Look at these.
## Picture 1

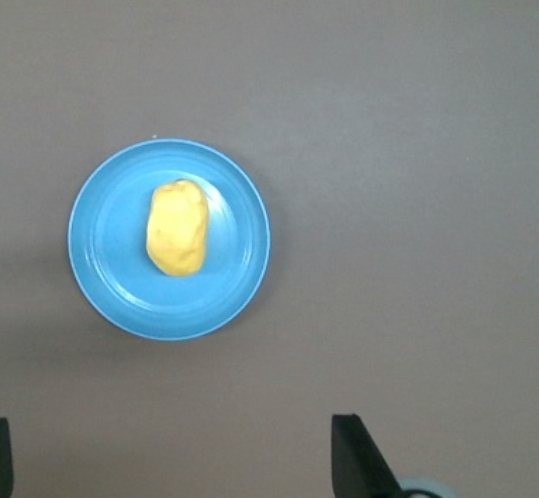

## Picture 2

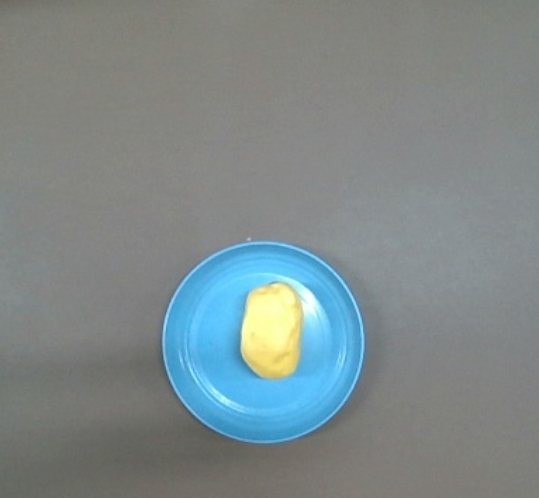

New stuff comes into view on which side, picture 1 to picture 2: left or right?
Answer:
left
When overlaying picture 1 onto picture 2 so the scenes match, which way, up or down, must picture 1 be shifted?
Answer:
down
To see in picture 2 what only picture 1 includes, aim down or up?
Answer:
down
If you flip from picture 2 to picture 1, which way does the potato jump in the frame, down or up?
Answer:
up
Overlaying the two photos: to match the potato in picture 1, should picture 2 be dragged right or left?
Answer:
left
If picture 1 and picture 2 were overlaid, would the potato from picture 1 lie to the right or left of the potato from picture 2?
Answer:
left
